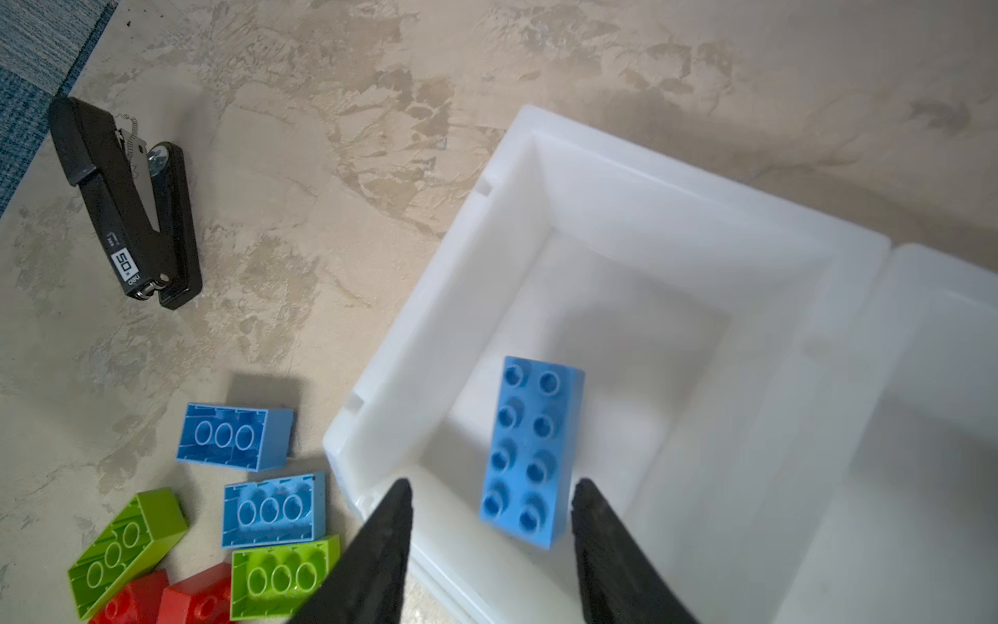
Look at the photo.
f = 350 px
What's the depth of the green lego at (x=147, y=529) in this frame in millimetres? 211
Give me the side offset to the blue studded plastic brick at (x=532, y=456), measured from the fingertips. (Unit: millimetres) 16 to the right
The green lego at (x=147, y=529) — how much sideways and how much up or down to line up in millimetres? 207 to the left / 119 down
I want to know the distance between the gripper fingertips and the red lego at (x=195, y=601). (Unit: millimetres) 201
In gripper-forward terms, how far away is the blue studded plastic brick at (x=532, y=456) from the tips in millimetres? 36
